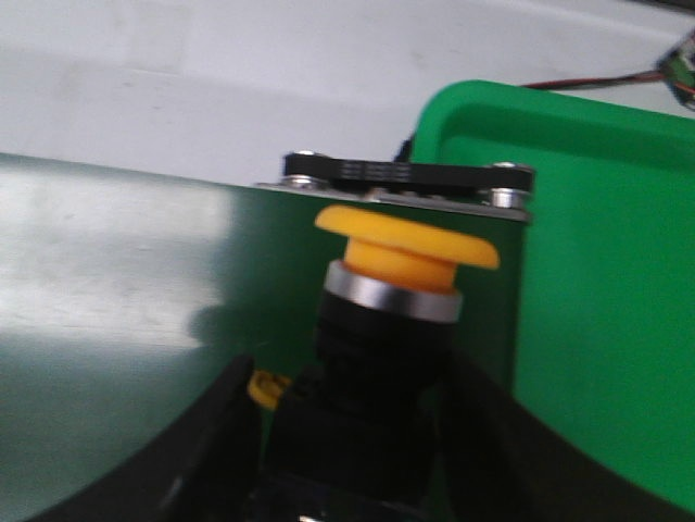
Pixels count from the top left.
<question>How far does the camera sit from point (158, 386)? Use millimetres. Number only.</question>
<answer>212</answer>
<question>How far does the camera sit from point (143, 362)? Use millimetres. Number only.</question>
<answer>212</answer>
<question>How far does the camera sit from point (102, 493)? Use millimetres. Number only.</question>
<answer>71</answer>
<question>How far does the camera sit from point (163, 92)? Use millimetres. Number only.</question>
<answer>295</answer>
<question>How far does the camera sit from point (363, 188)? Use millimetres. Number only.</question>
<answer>250</answer>
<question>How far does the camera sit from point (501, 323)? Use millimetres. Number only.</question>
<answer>243</answer>
